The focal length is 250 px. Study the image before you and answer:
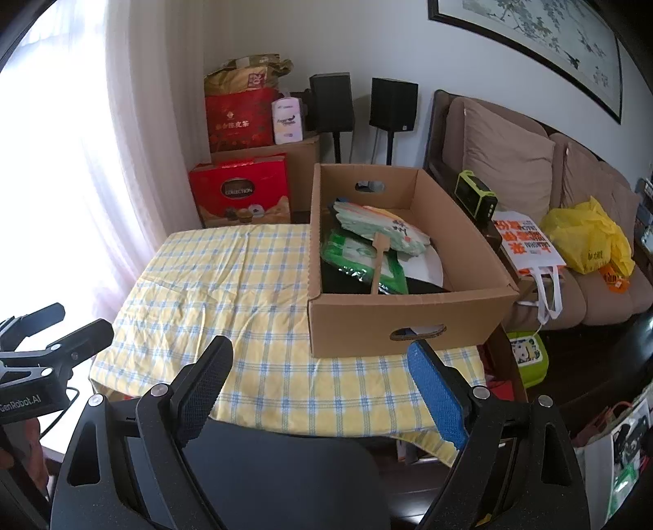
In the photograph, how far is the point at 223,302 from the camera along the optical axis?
372 millimetres

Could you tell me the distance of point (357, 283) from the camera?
0.989 feet

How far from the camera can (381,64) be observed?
2.636ft

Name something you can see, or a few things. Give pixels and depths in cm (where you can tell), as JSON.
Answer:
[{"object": "brown cardboard box", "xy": [408, 318], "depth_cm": 23.9}, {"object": "brown sofa", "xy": [568, 297]}, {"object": "green packet", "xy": [359, 257], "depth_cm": 34.5}, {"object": "wooden handle", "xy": [378, 235], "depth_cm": 39.0}]

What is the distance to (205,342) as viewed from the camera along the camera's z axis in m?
0.315

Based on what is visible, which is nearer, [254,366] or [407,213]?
[254,366]

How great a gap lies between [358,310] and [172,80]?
73.2cm

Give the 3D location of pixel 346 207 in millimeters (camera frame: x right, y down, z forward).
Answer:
(50, -121, 470)

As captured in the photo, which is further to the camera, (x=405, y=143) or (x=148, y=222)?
(x=405, y=143)

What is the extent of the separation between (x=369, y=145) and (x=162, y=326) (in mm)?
1110

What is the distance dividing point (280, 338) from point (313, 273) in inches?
4.90

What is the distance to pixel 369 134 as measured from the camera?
103.1 centimetres

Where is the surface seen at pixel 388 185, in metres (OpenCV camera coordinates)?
(0.155, -0.193, 0.534)

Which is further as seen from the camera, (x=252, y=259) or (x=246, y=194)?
(x=246, y=194)

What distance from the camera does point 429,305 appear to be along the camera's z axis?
22.2 centimetres

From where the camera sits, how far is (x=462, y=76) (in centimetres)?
76.5

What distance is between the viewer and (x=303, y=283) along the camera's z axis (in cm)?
39.9

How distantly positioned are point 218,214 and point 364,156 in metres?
0.727
